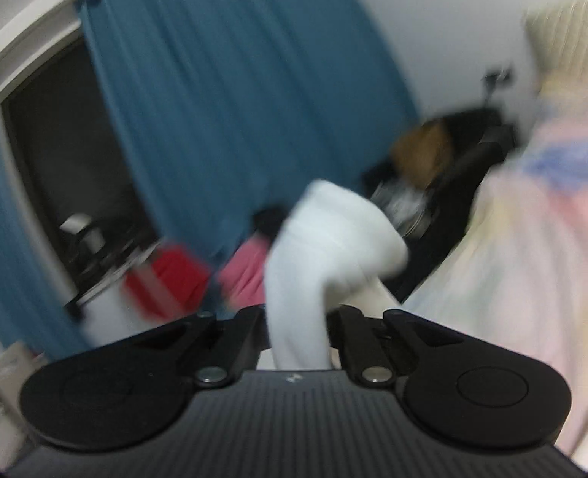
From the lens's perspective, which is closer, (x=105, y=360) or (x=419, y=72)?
(x=105, y=360)

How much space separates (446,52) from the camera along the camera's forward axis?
1179 mm

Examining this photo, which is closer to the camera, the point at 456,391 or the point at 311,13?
the point at 456,391

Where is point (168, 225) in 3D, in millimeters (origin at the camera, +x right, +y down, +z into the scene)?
(-612, -62, 1286)

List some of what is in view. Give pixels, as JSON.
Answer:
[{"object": "white garment", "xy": [329, 249]}]

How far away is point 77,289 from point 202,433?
191.1 centimetres

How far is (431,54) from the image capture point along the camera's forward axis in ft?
4.241

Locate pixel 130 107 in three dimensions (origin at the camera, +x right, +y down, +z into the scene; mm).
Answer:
(-834, -662, 1150)

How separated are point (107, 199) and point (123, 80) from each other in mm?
681

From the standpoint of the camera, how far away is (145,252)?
1.015 meters

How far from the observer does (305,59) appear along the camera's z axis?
54.90 inches

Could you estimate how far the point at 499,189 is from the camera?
18.02 inches

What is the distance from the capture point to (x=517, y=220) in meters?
0.378

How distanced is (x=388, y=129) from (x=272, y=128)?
0.778 metres

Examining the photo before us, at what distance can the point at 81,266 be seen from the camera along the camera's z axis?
54.65 inches

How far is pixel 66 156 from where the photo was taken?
49.05 inches

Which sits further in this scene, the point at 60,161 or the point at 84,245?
the point at 60,161

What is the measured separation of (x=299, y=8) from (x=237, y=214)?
131.8 cm
